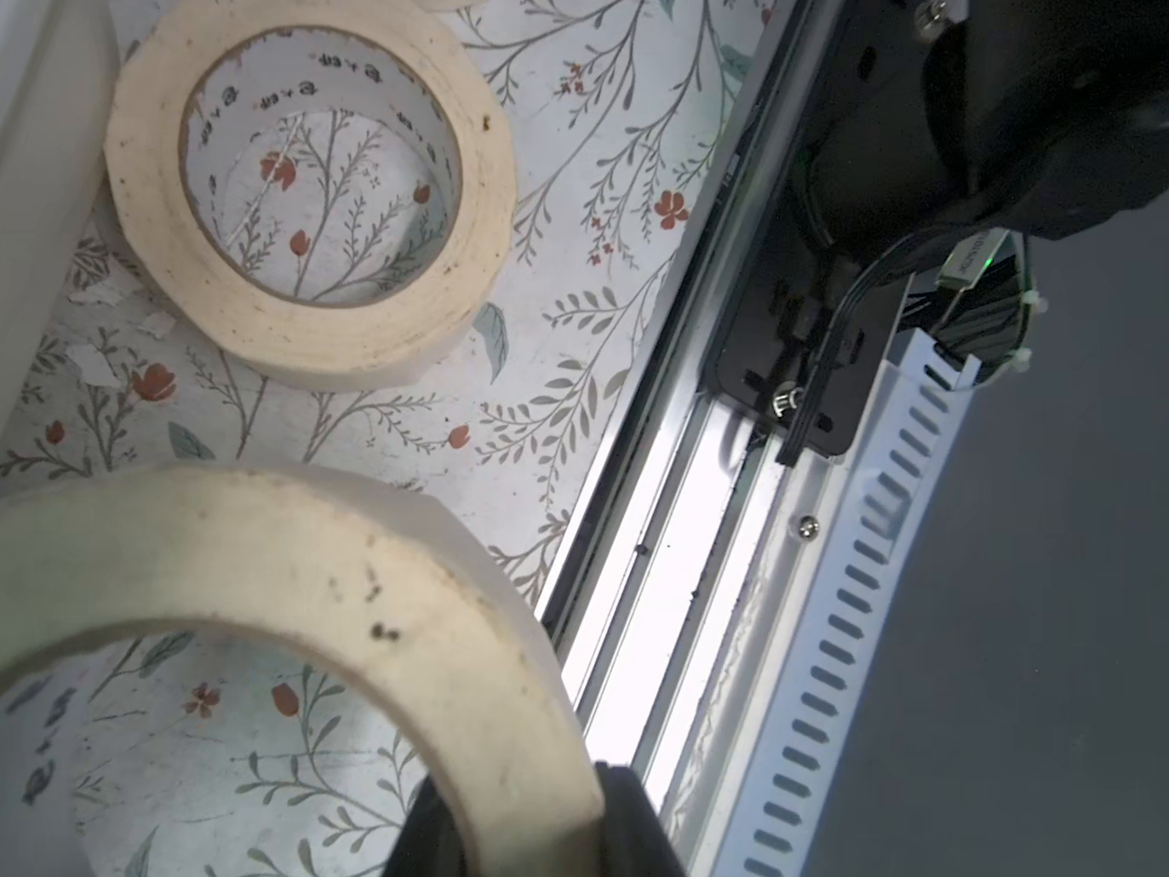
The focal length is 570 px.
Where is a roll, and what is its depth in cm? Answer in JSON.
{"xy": [289, 52], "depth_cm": 18.0}
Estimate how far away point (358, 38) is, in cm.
17.9
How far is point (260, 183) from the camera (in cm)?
20.3
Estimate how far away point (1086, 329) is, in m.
0.283
